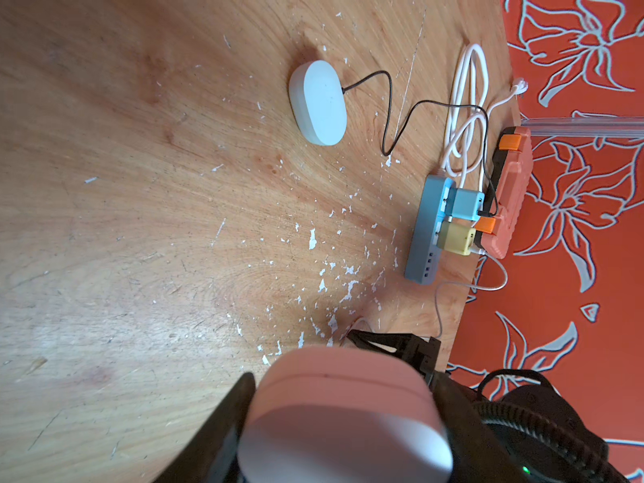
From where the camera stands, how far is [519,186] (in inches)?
24.42

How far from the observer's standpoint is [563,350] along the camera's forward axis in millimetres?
627

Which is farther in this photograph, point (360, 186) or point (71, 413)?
point (360, 186)

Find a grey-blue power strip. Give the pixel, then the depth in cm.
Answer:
(420, 242), 40.6 cm

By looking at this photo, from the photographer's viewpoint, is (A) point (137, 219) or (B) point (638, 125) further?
(B) point (638, 125)

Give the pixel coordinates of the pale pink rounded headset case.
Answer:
[345, 417]

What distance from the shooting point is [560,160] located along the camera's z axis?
0.71 m

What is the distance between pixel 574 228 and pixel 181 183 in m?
0.89

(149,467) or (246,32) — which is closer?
(246,32)

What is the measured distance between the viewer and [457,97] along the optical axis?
0.38 meters

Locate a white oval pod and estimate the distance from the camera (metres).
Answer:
(319, 99), 0.207 metres

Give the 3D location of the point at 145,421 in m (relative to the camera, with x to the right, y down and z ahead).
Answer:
(-0.122, 0.117, 0.203)

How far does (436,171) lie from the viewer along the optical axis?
421 mm

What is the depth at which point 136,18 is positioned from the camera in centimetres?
14.7

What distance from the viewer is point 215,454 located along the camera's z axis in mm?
68

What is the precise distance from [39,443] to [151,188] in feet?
0.47

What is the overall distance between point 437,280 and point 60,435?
527 mm

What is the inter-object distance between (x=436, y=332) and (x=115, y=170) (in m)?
0.63

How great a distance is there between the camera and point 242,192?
21.0cm

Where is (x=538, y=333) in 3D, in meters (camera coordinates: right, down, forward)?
(0.565, 0.223, 0.666)
